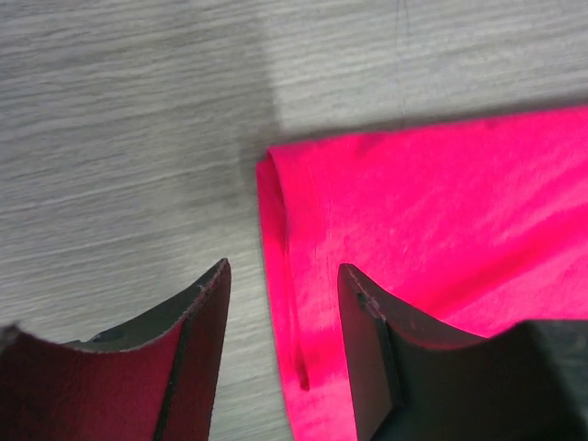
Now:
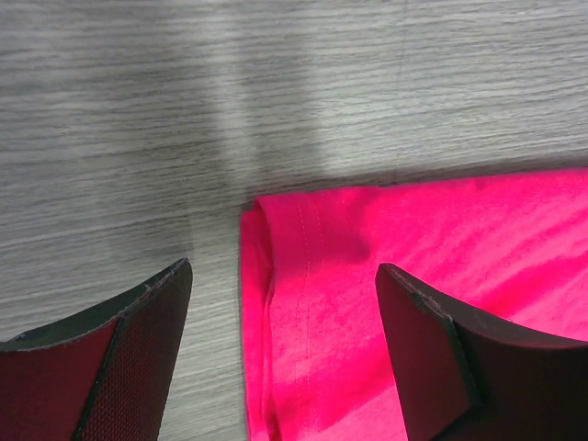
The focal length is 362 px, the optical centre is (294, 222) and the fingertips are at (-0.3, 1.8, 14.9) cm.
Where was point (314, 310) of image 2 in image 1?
[333, 258]
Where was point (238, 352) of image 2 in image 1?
[265, 302]
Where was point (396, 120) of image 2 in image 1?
[398, 66]
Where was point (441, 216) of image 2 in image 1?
[451, 157]
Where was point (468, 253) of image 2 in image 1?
[485, 196]
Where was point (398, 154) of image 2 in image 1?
[404, 100]
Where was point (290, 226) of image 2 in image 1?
[301, 177]
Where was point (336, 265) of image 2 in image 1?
[349, 212]
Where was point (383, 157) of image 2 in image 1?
[389, 104]
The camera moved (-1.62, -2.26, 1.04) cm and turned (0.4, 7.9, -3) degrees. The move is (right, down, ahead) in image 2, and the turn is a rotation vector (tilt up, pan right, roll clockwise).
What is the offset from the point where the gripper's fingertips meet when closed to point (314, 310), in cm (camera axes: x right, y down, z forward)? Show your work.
In image 1: (333, 258)
Lens distortion: small
Without the rotation = (333, 258) rotated by (-0.4, -7.9, 3) degrees = (281, 261)
Shift in y = 261 - 310 = -49 px
Pixels from centre = 261 - 222 = 39 px
Depth = (focal length × move down - pixels from centre × move ahead) / shift = (362 × (-2.26) - 39 × 1.04) / (-49) = (-818.12 - 40.56) / (-49) = -858.68 / (-49) = 17.5 cm
Right of the camera = (x - centre x) × depth / focal length = (314 - 294) × 17.5 / 362 = 1.0 cm
Down from the camera = (y - centre y) × depth / focal length = (310 - 222) × 17.5 / 362 = 4.3 cm
Offset = (right, down, depth) - fingertips = (1.0, 4.3, 17.5) - (-0.3, 1.8, 14.9) = (1.3, 2.5, 2.6) cm
Would closing now pinch that exact spot? no
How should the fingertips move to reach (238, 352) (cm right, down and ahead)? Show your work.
In image 1: (265, 302)
Lens distortion: small
Without the rotation = (265, 302) rotated by (-0.4, -7.9, 3) degrees = (209, 303)
Shift in y = 303 - 352 = -49 px
Pixels from centre = 303 - 222 = 81 px
Depth = (focal length × move down - pixels from centre × move ahead) / shift = (362 × (-2.26) - 81 × 1.04) / (-49) = (-818.12 - 84.24) / (-49) = -902.36 / (-49) = 18.4 cm
Right of the camera = (x - centre x) × depth / focal length = (238 - 294) × 18.4 / 362 = -2.8 cm
Down from the camera = (y - centre y) × depth / focal length = (352 - 222) × 18.4 / 362 = 6.6 cm
Offset = (right, down, depth) - fingertips = (-2.8, 6.6, 18.4) - (-0.3, 1.8, 14.9) = (-2.5, 4.8, 3.5) cm
Would closing now pinch that exact spot? no
